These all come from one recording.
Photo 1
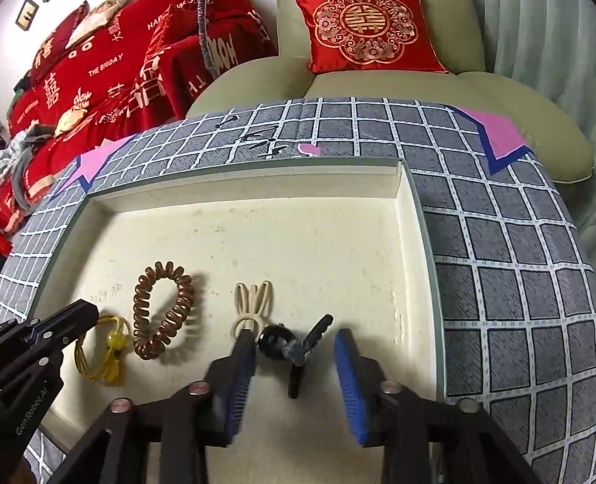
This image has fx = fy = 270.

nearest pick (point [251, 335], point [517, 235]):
Point [251, 335].
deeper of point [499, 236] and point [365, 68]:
Point [365, 68].
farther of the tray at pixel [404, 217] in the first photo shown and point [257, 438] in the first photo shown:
The tray at pixel [404, 217] in the first photo shown.
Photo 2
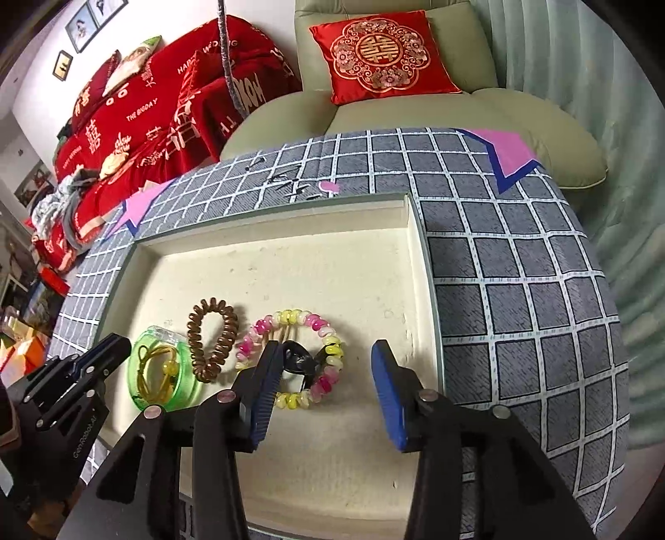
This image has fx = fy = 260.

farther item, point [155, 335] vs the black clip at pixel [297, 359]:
Point [155, 335].
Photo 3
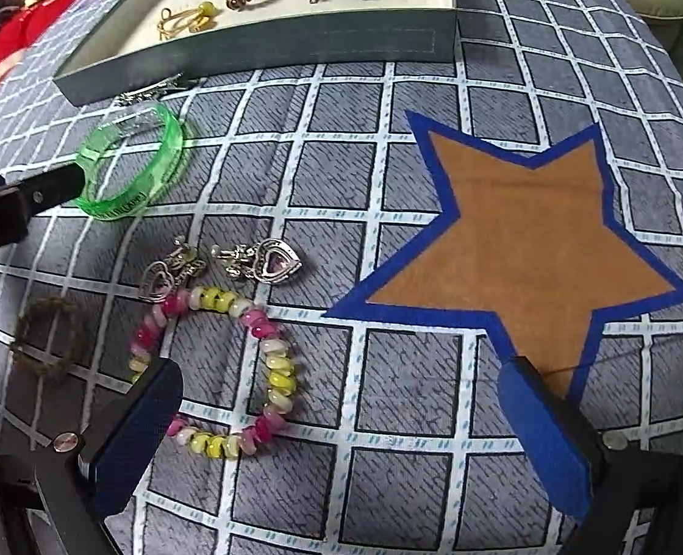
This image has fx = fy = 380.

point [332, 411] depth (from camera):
5 inches.
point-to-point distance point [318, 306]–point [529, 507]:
4 inches.
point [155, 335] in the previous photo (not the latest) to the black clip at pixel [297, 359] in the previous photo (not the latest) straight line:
5 inches.
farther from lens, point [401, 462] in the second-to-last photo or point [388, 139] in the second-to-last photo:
Point [388, 139] in the second-to-last photo.
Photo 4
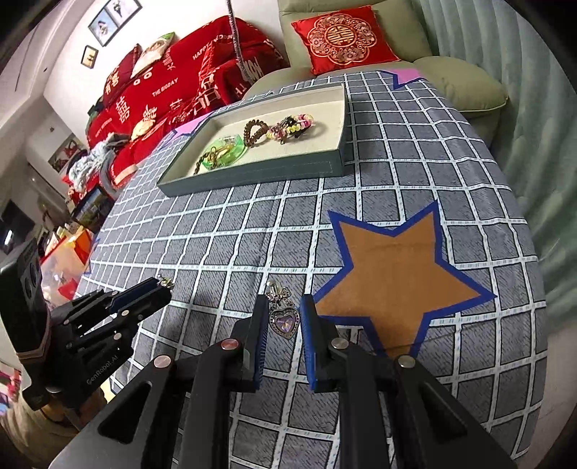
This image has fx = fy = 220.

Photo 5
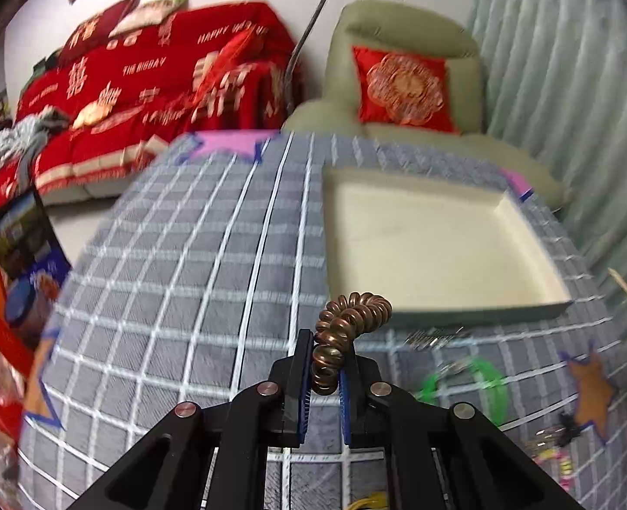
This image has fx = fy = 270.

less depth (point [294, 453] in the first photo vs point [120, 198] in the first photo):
Point [294, 453] in the first photo.
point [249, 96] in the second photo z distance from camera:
30 inches.
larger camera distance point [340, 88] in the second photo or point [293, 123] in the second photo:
Point [340, 88] in the second photo.
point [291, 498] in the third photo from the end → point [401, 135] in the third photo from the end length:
6 inches.
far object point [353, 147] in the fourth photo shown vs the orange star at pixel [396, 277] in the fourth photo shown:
Point [353, 147] in the fourth photo shown.
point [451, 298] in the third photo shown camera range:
5 inches.
